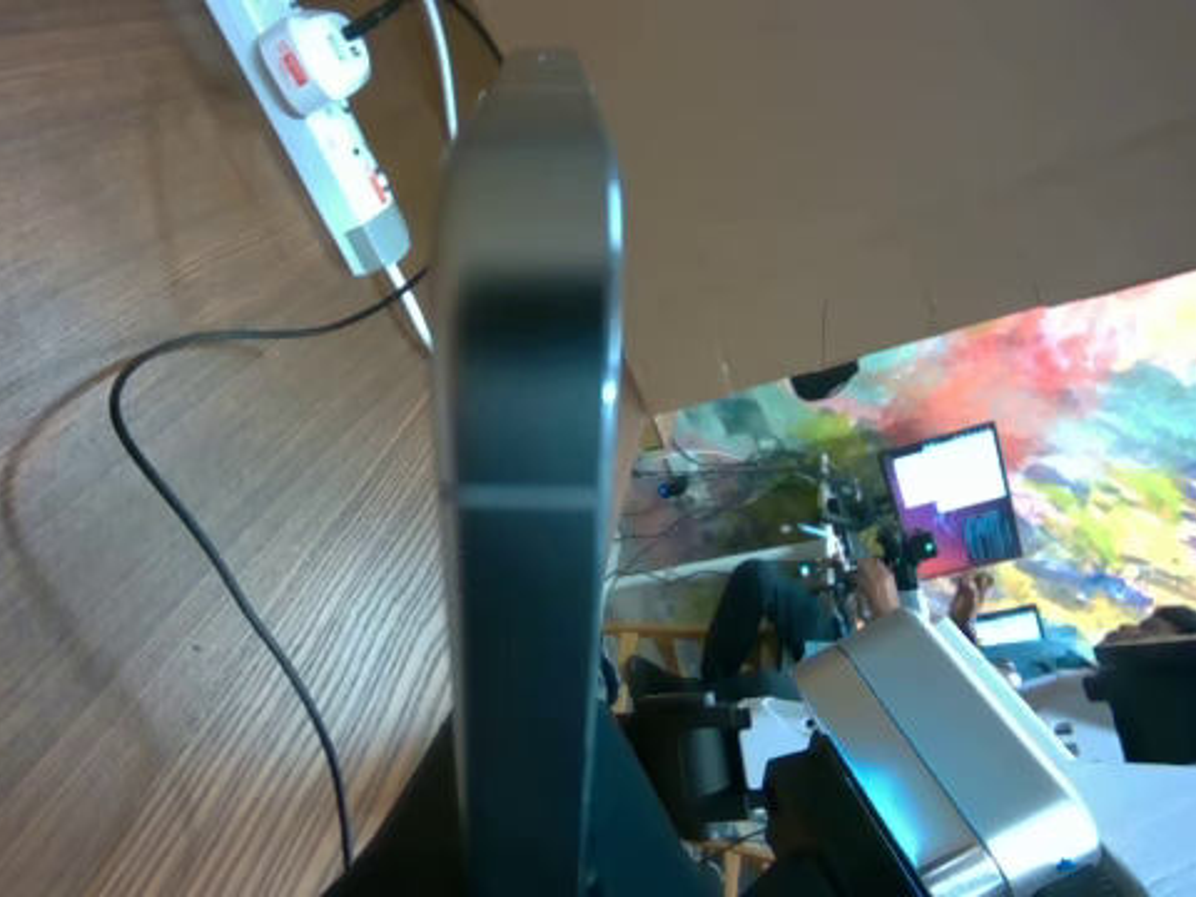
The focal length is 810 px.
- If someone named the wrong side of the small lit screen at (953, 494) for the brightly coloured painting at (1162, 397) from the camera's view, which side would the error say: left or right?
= left
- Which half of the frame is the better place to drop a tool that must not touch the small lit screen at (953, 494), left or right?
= left
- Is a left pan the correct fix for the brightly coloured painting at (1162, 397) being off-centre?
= no
